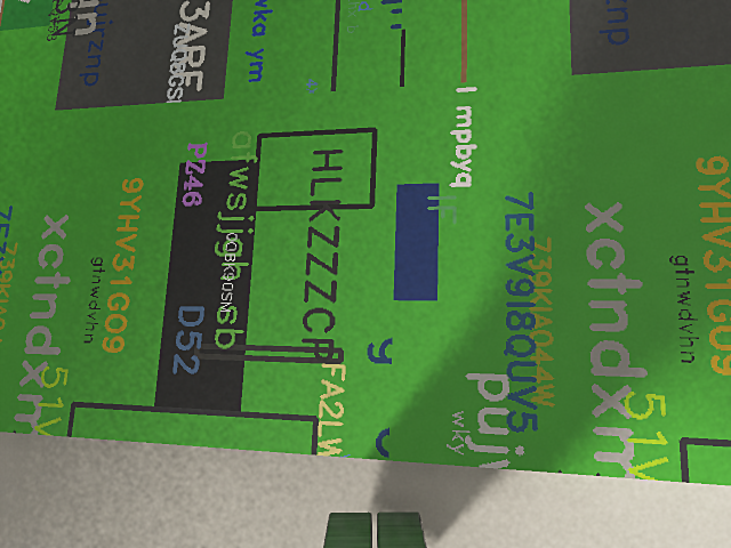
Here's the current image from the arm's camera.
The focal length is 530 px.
### Guess how far the book at <372, 230> is from the lens. Give it in inches. A rough figure will do.
4 in.

### Guess how far the spot at <319, 399> is from the lens. Give it in inches. A rough figure will do.
4 in.

### Guess how far the spot at <319, 190> is from the lens. Give it in inches. A rough figure will do.
4 in.

### Guess how far the spot at <266, 40> is from the lens. Give it in inches. A rough figure will do.
5 in.

### Guess how far the spot at <335, 163> is from the lens. Give it in inches. A rough figure will do.
4 in.

### Guess how far the spot at <621, 317> is from the lens. Give it in inches. A rough figure will do.
4 in.

### In this picture, how far from the camera is the spot at <107, 2> in inches? A rough figure will do.
5 in.

### distance camera the spot at <254, 185>
Give it in inches. A rough figure will do.
4 in.

